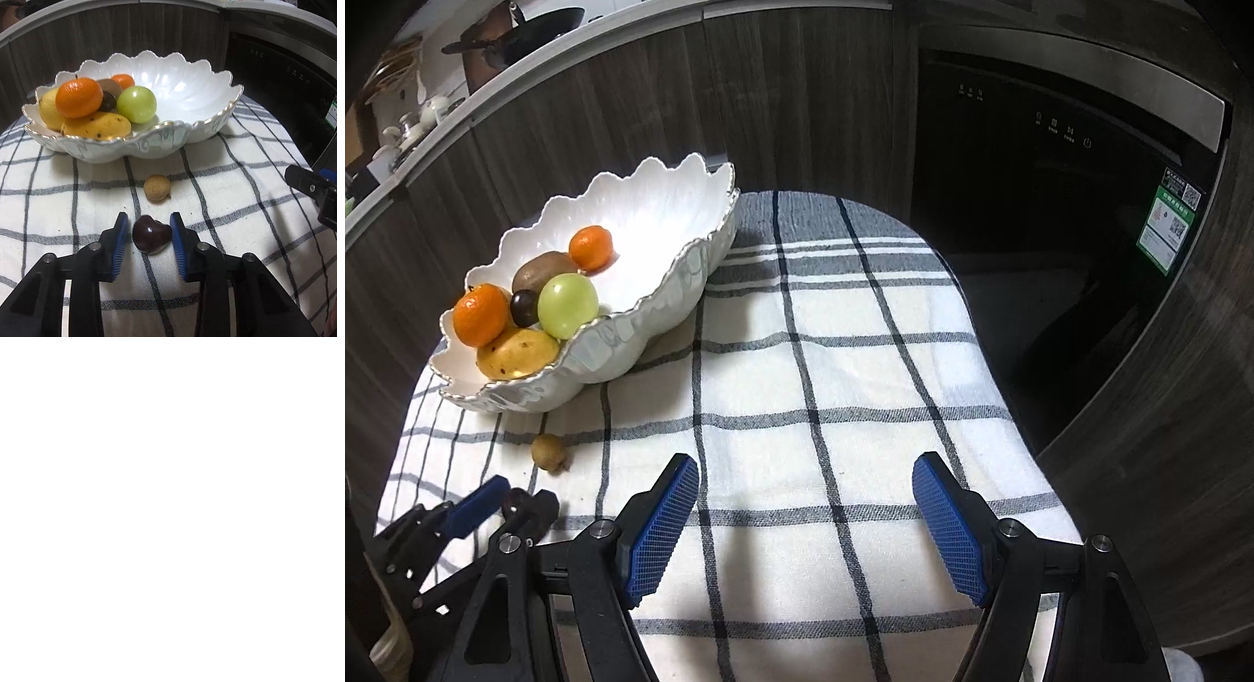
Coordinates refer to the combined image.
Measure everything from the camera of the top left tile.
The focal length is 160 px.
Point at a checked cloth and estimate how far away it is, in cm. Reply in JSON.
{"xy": [21, 207], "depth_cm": 13.2}
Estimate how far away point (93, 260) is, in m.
0.065
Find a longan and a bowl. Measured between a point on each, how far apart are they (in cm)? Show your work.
Longan: at (157, 191), depth ≈ 12.9 cm
Bowl: at (203, 130), depth ≈ 11.9 cm
Offset across the image ≈ 6.1 cm
Depth offset = 12.9 - 11.9 = 1.0 cm
Straight-line distance = sqrt(offset across the image^2 + depth offset^2) = sqrt(6.1^2 + 1.0^2) = 6.2 cm
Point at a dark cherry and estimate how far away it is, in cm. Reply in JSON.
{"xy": [152, 237], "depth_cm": 10.2}
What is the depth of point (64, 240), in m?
0.116
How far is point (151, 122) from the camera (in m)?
0.197
